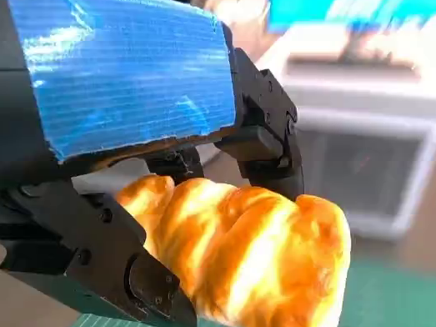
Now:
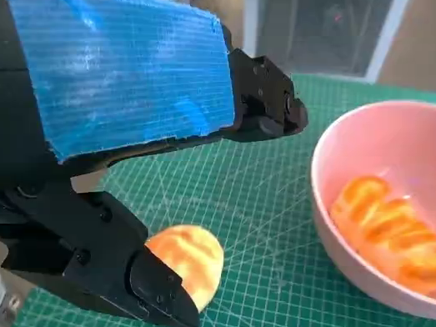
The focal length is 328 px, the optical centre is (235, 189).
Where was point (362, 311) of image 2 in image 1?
out of view
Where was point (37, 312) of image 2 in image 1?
out of view
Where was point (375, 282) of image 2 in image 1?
out of view
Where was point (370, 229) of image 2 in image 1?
out of view
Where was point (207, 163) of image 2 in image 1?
out of view
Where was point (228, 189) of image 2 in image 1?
out of view
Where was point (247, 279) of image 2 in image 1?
out of view
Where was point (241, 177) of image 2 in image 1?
out of view
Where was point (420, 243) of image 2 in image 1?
out of view
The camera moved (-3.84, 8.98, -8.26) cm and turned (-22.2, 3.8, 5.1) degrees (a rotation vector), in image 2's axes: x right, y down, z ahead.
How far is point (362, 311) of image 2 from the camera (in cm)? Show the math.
In image 1: out of view, so can't triangulate
Estimated depth ≈ 27.6 cm
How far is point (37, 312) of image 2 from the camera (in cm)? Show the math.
In image 1: out of view, so can't triangulate
Estimated depth ≈ 27.3 cm
